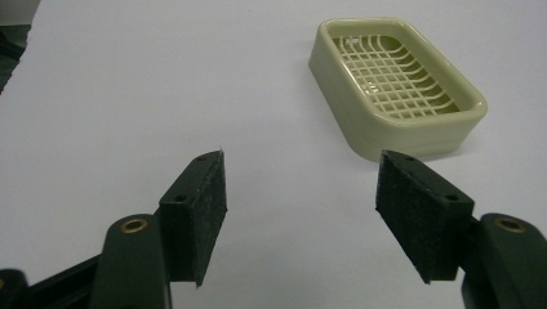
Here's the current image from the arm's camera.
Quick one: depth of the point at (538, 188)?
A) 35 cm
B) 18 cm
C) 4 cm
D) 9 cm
B
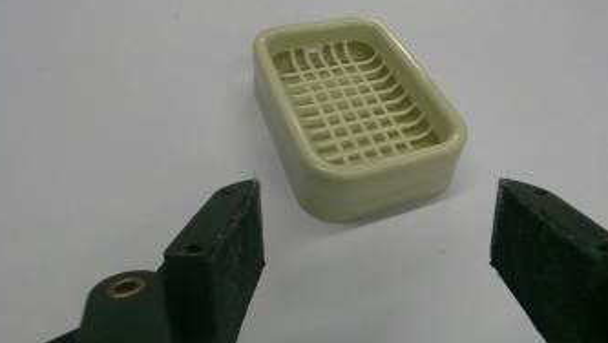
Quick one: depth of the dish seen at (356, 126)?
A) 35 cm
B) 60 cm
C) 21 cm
C
